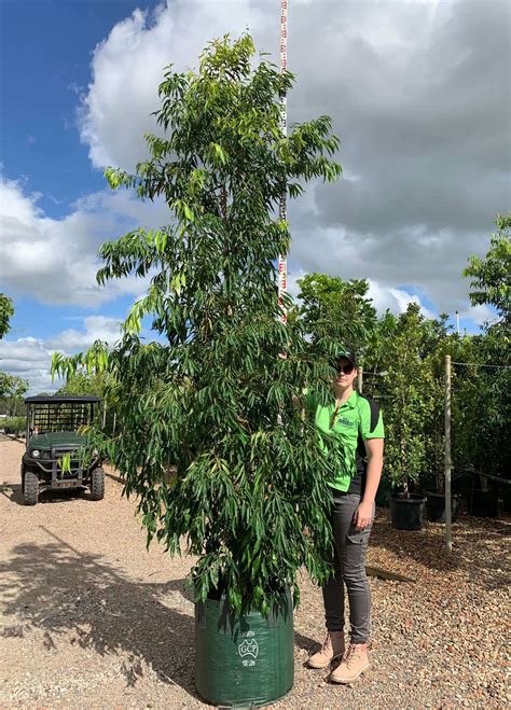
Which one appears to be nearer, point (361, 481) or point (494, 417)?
point (361, 481)

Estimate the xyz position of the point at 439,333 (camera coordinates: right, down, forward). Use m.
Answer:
(4.60, -0.54, 14.11)

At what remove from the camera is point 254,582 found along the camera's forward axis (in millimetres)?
2799

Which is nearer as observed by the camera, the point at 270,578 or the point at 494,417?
the point at 270,578

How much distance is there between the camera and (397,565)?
5.64m

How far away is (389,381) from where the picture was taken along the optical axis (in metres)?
7.53

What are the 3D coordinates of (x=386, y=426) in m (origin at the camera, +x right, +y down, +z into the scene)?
(1.73, 0.94, 7.43)

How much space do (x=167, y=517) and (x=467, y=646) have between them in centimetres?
223

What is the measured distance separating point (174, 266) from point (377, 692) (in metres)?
2.52

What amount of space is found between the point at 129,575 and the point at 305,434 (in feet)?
11.4

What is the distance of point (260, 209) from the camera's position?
312 cm

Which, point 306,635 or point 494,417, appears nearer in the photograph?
point 306,635

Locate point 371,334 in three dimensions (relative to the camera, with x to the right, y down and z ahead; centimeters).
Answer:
(61, -11, 298)

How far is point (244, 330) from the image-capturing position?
2744 millimetres

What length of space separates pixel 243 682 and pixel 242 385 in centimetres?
152

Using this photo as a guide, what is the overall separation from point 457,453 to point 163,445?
6.30 m

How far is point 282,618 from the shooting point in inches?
116

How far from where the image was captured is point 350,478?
9.87 feet

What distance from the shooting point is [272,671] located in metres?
2.92

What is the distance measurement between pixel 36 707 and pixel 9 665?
61 cm

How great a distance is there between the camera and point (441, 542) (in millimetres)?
6547

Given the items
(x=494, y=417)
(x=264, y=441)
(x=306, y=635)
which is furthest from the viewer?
(x=494, y=417)

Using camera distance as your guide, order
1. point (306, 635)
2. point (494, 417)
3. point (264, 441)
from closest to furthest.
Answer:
1. point (264, 441)
2. point (306, 635)
3. point (494, 417)
